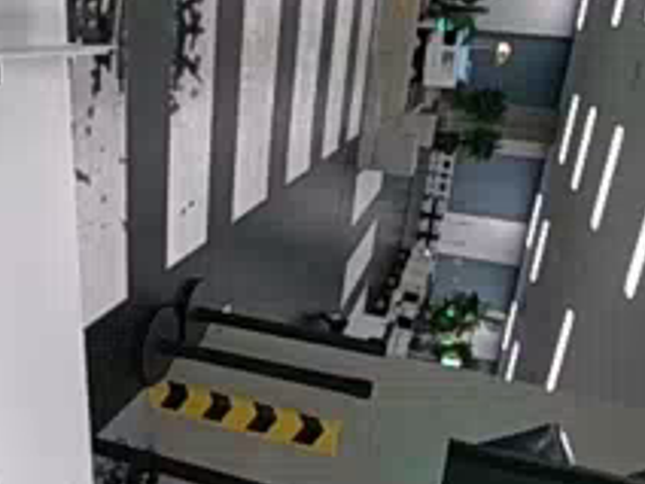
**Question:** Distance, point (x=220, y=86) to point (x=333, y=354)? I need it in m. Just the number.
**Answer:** 1.36

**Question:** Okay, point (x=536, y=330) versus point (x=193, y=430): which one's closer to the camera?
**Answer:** point (x=193, y=430)

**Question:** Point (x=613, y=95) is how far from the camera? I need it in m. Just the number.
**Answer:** 9.10

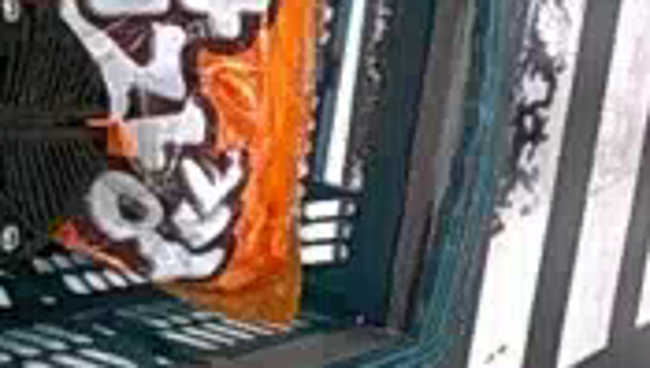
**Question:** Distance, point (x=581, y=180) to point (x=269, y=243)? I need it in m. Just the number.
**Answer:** 2.69

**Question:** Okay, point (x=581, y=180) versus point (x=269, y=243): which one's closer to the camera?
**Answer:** point (x=269, y=243)

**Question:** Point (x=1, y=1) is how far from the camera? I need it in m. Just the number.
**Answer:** 0.19

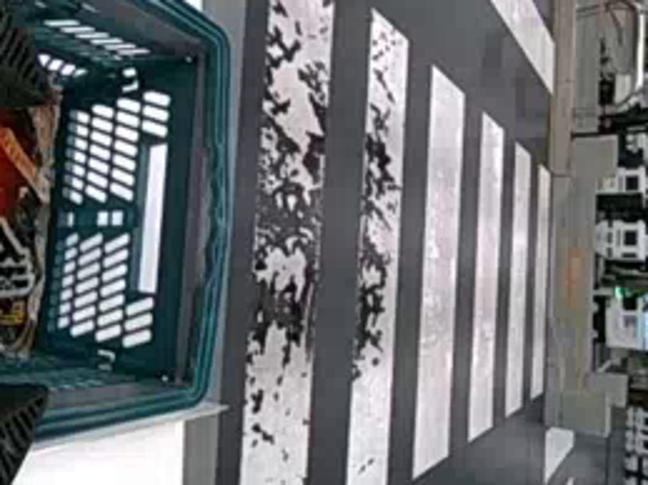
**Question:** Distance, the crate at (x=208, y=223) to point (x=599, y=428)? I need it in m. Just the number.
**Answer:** 6.50

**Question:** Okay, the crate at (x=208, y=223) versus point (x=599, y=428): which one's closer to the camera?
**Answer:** crate at (x=208, y=223)

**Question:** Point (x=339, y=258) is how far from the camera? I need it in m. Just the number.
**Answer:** 2.24

